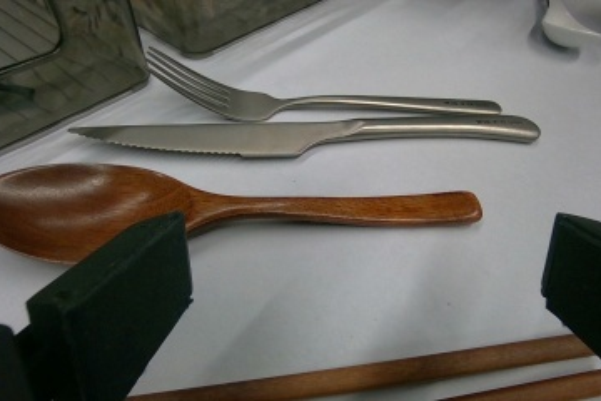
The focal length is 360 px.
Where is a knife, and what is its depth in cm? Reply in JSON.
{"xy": [251, 139], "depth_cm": 16.6}
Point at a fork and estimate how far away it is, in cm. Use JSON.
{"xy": [241, 104], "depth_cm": 18.2}
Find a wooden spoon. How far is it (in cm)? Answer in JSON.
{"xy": [57, 208], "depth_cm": 11.8}
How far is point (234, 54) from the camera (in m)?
0.214
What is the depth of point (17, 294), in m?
0.114
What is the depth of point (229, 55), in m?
0.212
